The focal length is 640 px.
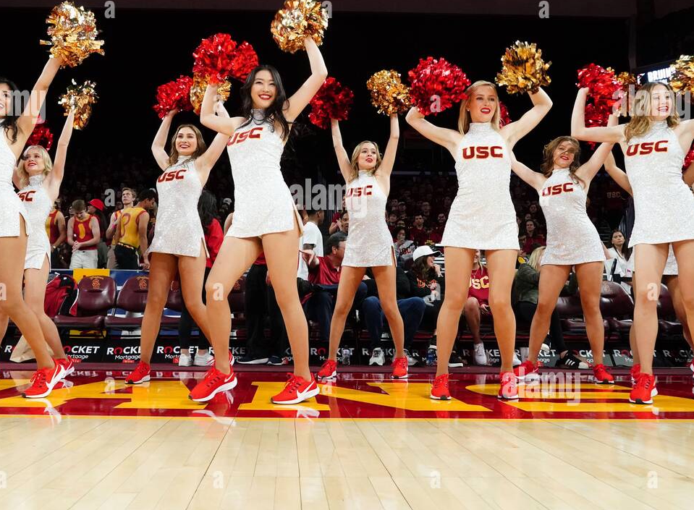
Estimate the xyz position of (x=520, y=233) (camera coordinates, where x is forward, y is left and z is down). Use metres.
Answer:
(13.62, -3.67, -0.47)

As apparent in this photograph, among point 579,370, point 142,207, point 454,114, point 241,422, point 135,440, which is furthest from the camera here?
point 454,114

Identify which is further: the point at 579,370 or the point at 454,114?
the point at 454,114

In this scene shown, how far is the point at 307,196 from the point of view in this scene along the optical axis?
14270mm

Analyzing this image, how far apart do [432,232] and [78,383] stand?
1052 cm

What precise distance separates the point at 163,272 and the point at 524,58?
294cm

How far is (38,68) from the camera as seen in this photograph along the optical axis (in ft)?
49.3

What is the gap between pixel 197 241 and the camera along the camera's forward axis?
4617 mm

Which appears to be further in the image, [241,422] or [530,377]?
[530,377]

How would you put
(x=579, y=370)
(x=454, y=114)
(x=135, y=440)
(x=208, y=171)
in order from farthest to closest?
(x=454, y=114) → (x=579, y=370) → (x=208, y=171) → (x=135, y=440)

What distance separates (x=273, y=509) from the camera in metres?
1.61

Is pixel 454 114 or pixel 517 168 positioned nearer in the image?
pixel 517 168

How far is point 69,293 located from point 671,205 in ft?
20.6

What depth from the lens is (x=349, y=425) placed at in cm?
308

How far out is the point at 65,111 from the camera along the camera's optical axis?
197 inches

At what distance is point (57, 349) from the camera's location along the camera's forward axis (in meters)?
4.82

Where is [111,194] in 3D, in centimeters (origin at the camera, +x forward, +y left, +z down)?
(1419, 531, -137)

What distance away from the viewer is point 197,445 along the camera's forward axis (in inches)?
98.6

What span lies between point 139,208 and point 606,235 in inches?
456

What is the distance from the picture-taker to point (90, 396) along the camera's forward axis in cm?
408

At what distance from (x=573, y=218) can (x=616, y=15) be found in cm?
1249

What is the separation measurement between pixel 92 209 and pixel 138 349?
10.9 ft

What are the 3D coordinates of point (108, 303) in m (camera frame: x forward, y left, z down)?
(7.11, 2.68, 0.54)
